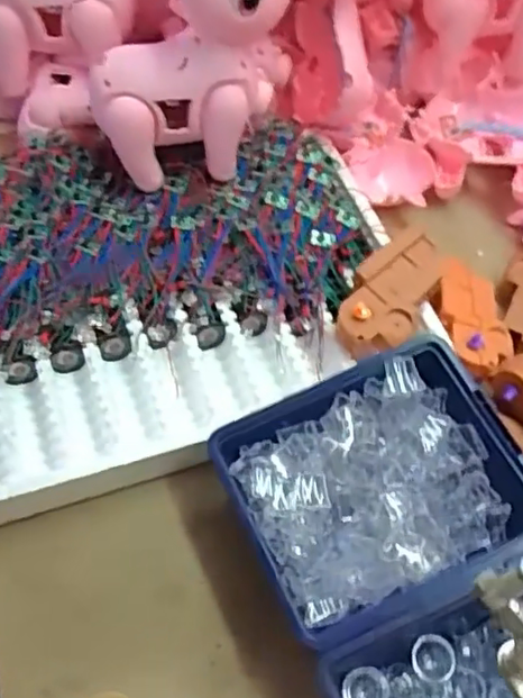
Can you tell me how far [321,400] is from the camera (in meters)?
0.422

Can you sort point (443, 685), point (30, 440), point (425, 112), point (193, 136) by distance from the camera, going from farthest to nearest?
point (425, 112) > point (193, 136) > point (30, 440) > point (443, 685)

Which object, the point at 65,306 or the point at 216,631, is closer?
the point at 216,631

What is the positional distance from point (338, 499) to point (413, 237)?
7.87 inches

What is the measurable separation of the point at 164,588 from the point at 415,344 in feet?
0.716

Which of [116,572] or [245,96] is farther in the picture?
[245,96]

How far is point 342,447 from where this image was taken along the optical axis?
0.412 metres

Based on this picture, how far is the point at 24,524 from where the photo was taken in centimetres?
42.3

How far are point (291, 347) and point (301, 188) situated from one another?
0.450ft

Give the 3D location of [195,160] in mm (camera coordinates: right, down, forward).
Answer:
(-50, -139, 531)

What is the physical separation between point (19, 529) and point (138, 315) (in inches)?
6.54

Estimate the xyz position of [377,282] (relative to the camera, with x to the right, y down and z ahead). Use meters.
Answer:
(0.079, -0.043, 0.476)

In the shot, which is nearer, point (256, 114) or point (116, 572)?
point (116, 572)

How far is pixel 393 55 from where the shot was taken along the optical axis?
67.1 centimetres

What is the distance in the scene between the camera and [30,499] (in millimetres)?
400

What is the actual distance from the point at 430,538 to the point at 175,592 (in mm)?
157

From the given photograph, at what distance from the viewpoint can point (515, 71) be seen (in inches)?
24.63

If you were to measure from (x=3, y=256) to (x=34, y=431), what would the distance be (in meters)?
0.122

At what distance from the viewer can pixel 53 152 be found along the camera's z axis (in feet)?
1.699

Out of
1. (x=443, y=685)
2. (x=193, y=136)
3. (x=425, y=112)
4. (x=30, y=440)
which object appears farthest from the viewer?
(x=425, y=112)

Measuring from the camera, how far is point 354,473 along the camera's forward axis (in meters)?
0.414

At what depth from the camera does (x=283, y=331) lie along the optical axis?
484 millimetres

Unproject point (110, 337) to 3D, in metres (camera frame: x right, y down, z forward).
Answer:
(-0.105, -0.006, 0.473)
